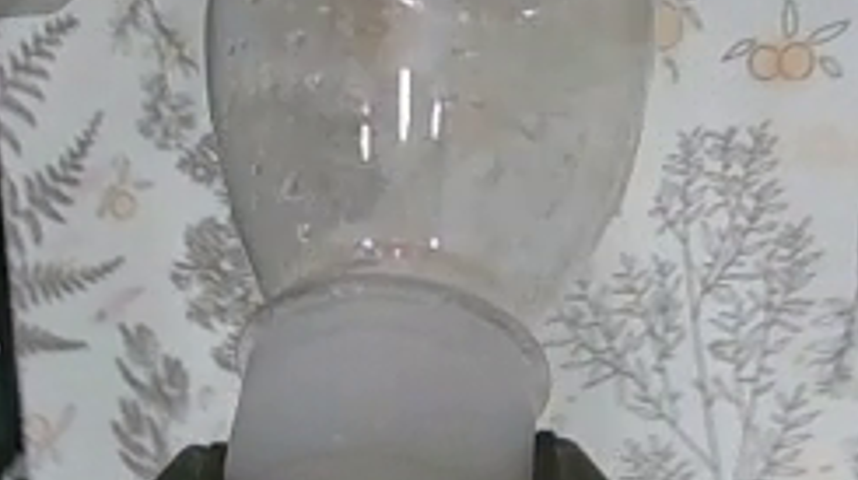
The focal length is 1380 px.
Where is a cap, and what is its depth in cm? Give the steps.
Pixel: (390, 439)
Edges: (235, 418), (531, 449)
Size in pixels = √((531 - 235)² + (449 - 418)²) = 298 px
True size ≈ 3.0 cm
Distance from the camera = focal length × true size / size in pixels = 1380 × 3.0 / 298 = 13.9 cm
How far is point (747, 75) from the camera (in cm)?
36.6
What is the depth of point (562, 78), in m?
0.161
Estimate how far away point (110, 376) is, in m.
0.408
